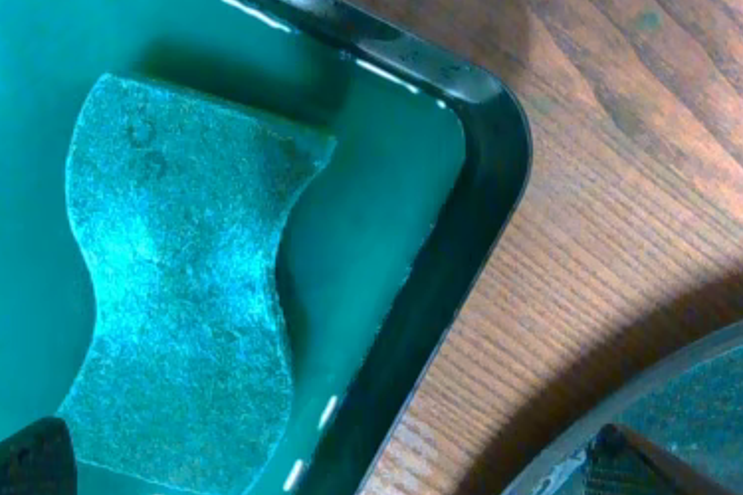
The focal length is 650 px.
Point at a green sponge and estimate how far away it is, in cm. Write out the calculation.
Location: (193, 169)
Endpoints: (146, 478), (209, 97)
Apparent span = √((209 - 146)² + (478 - 97)²) = 386 px
Actual span ≈ 11.4 cm
Depth = focal length · actual span / apparent span = 650 · 11.4 / 386 = 19.2 cm
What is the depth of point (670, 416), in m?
0.22
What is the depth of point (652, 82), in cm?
20.7
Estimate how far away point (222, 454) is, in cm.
19.1
